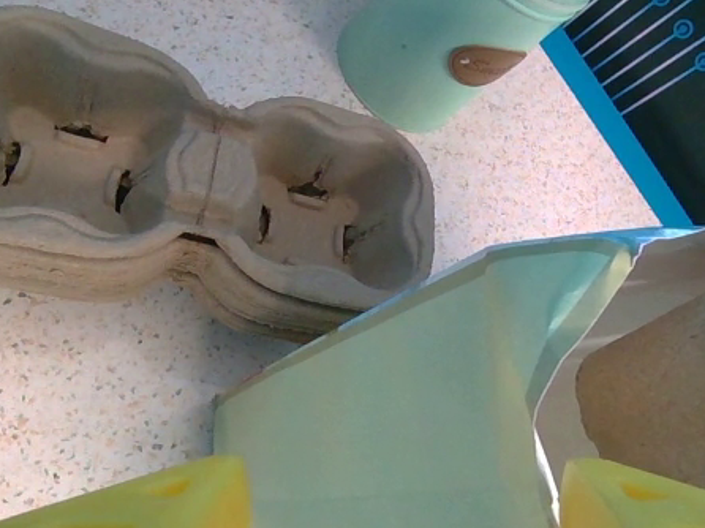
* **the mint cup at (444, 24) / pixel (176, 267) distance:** 220 millimeters.
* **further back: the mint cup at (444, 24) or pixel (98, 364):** The mint cup at (444, 24).
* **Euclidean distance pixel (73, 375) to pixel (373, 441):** 202 millimeters.
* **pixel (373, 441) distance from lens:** 153 millimeters.
